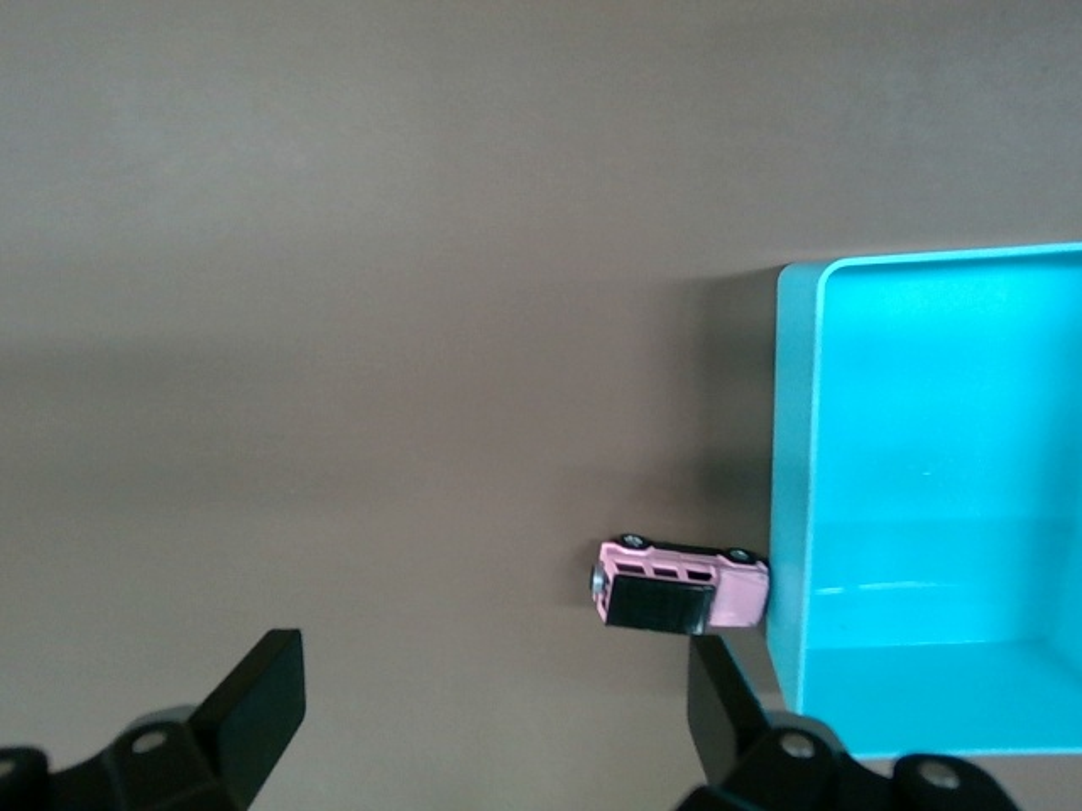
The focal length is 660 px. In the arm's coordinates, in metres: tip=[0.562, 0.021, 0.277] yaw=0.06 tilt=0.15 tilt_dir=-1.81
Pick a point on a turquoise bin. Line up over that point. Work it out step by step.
Turquoise bin: pixel (925, 615)
Where the gripper would land: (540, 402)
Gap right in the picture ≈ 0.260 m
Gap up in the picture ≈ -0.155 m
Picture right, in the arm's axes = (cos(yaw), sin(yaw)) = (cos(0.06), sin(0.06)) = (0.998, 0.060)
Picture up, in the arm's axes = (-sin(yaw), cos(yaw)) = (-0.060, 0.998)
Move = gap right * picture right + gap up * picture up = 0.260 * (0.998, 0.060) + (-0.155) * (-0.060, 0.998) = (0.269, -0.139) m
Target = tip + move = (0.562, 0.021) + (0.269, -0.139) = (0.831, -0.118) m
Distance to move = sqrt(0.269^2 + (-0.139)^2) = 0.303 m
Lined up to begin with (within 0.02 m)? 0.303 >= 0.02, so no
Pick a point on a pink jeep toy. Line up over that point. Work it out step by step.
Pink jeep toy: pixel (648, 583)
Where the gripper would land: (540, 402)
Gap right in the picture ≈ 0.066 m
Gap up in the picture ≈ -0.110 m
Picture right, in the arm's axes = (cos(yaw), sin(yaw)) = (cos(0.06), sin(0.06)) = (0.998, 0.060)
Picture up, in the arm's axes = (-sin(yaw), cos(yaw)) = (-0.060, 0.998)
Move = gap right * picture right + gap up * picture up = 0.066 * (0.998, 0.060) + (-0.110) * (-0.060, 0.998) = (0.072, -0.106) m
Target = tip + move = (0.562, 0.021) + (0.072, -0.106) = (0.634, -0.085) m
Distance to move = sqrt(0.072^2 + (-0.106)^2) = 0.128 m
Lined up to begin with (within 0.02 m)? 0.128 >= 0.02, so no
